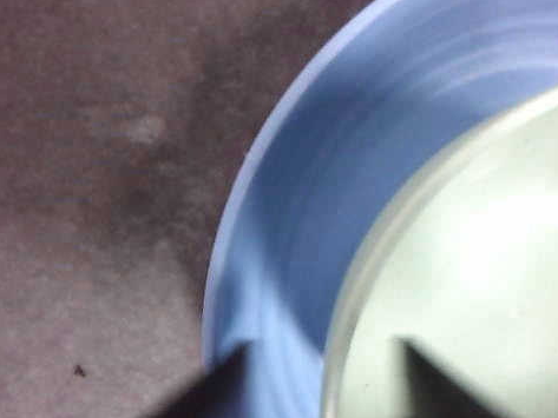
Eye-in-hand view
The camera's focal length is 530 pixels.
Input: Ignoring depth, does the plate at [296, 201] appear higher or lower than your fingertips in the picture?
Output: Higher
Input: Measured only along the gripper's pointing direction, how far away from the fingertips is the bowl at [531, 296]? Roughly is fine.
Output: Roughly 3 cm
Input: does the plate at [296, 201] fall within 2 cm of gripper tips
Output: Nope
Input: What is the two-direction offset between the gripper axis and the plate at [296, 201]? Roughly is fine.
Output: Left 1 cm, up 3 cm
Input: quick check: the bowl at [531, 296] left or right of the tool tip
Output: Right
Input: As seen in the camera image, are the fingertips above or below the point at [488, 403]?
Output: Above
